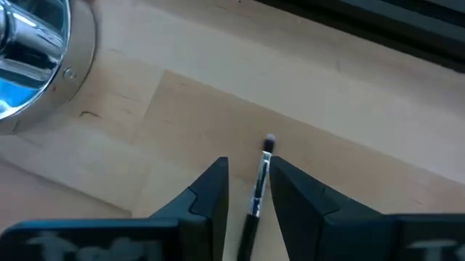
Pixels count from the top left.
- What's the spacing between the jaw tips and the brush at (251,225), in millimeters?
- Approximately 32 mm.
